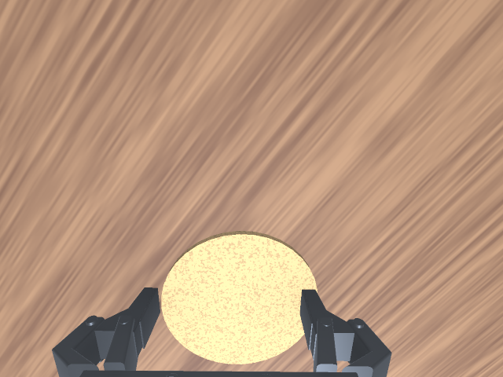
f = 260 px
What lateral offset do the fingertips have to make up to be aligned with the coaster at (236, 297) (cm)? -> right by 0.4 cm
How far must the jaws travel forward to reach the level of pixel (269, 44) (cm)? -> 0.5 cm
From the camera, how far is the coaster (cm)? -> 14.7 cm
